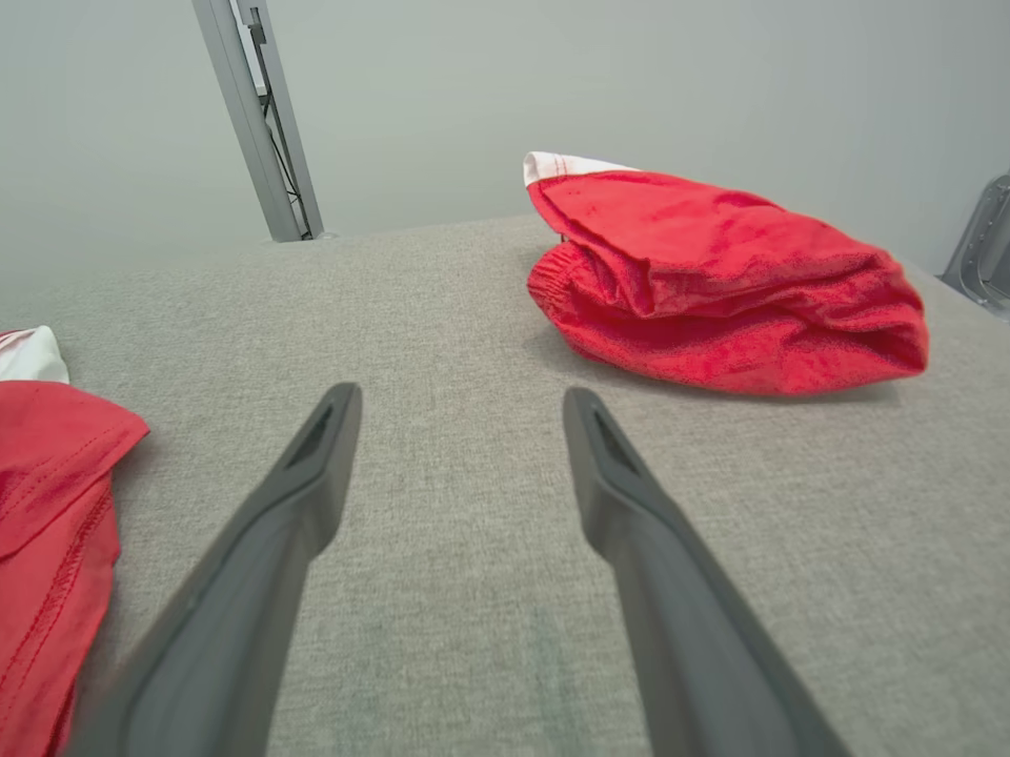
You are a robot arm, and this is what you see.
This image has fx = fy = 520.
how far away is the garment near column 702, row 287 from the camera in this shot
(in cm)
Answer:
19 cm or so.
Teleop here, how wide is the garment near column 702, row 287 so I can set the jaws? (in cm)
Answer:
It measures about 15 cm.
